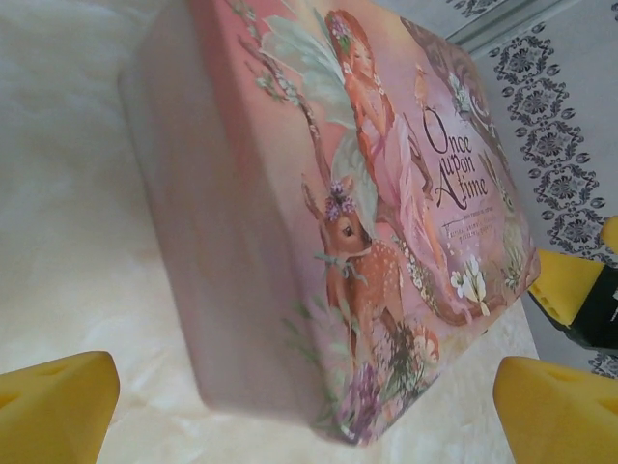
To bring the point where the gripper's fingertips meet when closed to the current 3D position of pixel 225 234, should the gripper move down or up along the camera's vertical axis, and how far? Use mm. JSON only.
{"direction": "up", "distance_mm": 35}

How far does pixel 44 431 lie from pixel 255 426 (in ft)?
0.433

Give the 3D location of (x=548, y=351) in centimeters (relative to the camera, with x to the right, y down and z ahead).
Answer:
(34.0, 16.0, 51.9)

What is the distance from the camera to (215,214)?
0.137 meters

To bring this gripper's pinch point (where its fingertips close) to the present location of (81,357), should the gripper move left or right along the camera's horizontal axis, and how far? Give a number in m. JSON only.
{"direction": "left", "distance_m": 0.051}

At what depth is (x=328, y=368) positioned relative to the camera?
4.45 inches

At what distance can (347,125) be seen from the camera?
0.149 metres

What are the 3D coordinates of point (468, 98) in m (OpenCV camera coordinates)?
(0.115, -0.095, 0.261)

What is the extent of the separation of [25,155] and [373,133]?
0.139 meters

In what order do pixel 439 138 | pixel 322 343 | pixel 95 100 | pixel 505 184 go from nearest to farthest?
pixel 322 343
pixel 95 100
pixel 439 138
pixel 505 184

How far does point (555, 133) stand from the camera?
0.493m

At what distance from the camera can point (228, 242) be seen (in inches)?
5.28

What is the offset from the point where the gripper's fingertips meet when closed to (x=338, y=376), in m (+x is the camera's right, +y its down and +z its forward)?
(0.010, 0.008, 0.020)

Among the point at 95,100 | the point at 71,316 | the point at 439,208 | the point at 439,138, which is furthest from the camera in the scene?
the point at 439,138

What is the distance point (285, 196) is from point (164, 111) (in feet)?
0.230

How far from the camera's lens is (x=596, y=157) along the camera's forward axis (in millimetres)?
467

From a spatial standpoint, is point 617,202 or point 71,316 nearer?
point 71,316

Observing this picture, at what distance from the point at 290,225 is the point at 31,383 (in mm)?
73

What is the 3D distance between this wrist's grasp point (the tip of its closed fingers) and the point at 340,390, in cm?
2.5

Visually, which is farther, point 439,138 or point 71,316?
point 439,138

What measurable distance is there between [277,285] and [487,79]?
1.813 ft

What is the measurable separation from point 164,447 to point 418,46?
0.798ft

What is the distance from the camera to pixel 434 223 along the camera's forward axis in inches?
7.21

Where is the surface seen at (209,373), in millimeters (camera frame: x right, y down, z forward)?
(-40, 59, 162)

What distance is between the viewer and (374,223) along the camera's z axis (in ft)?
0.479

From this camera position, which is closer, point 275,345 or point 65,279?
point 275,345

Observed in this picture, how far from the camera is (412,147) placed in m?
0.186
